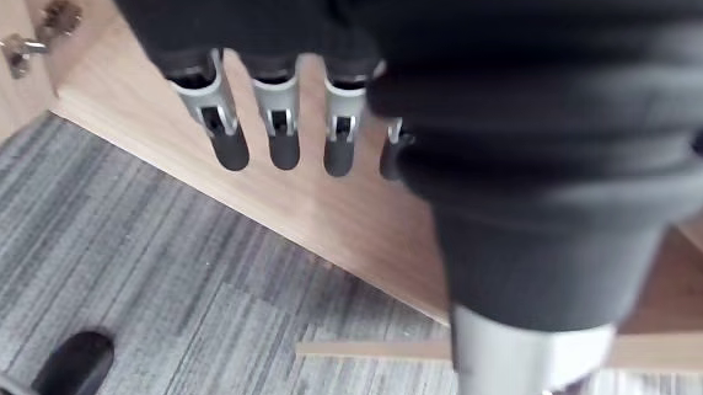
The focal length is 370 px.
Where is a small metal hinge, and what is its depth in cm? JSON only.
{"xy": [60, 14], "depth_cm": 38.2}
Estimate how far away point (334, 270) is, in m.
0.677
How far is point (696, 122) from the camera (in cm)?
4.4
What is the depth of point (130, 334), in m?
0.511
